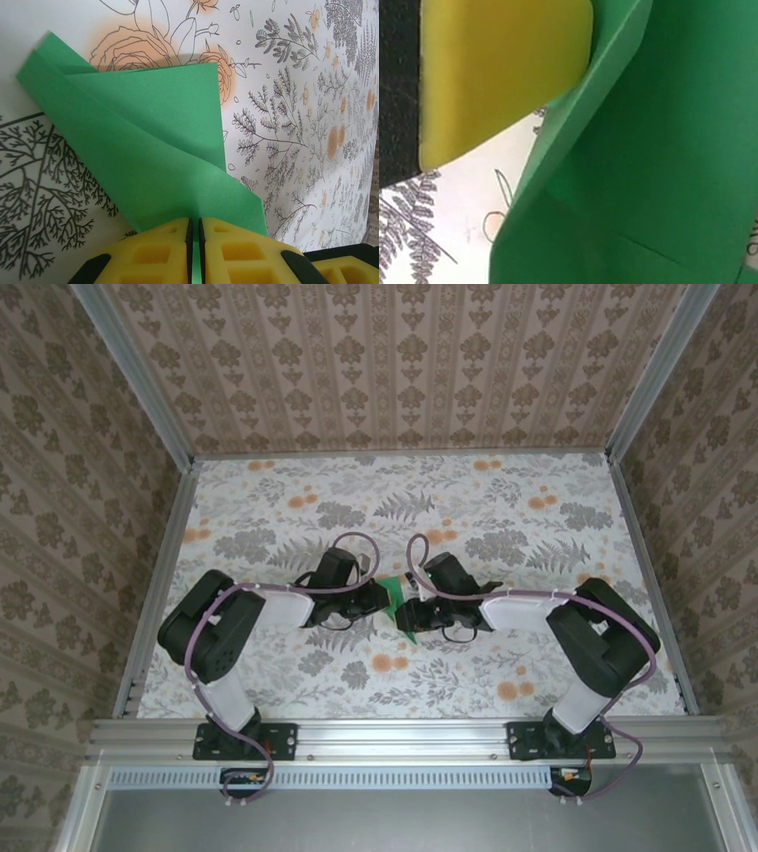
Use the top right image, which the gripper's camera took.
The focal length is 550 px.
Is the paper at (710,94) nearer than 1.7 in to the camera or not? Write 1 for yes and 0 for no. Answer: 0
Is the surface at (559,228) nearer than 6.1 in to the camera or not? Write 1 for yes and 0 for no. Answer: 1
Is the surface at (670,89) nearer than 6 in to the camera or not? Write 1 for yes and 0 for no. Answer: 1
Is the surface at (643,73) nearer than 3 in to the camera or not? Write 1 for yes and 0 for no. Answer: 0
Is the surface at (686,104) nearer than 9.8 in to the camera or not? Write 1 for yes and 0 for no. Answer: 1
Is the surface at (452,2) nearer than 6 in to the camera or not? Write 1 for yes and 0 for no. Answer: 1
